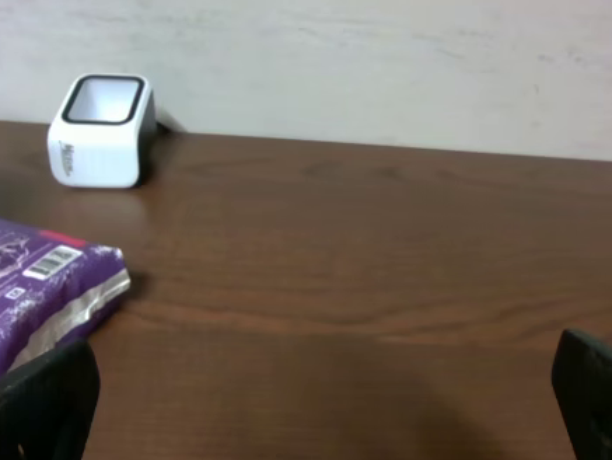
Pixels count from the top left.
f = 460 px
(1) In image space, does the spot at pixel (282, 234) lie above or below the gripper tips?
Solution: The spot at pixel (282, 234) appears above the gripper tips in the 2D image.
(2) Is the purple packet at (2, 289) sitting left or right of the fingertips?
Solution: Left.
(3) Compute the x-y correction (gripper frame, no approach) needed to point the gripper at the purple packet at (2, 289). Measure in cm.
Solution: Move the gripper 17.9cm to the left and 7.5cm down.
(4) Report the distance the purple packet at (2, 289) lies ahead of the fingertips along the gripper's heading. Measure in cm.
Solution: 14.0cm more.
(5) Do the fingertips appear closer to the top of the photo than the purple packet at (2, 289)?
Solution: No.
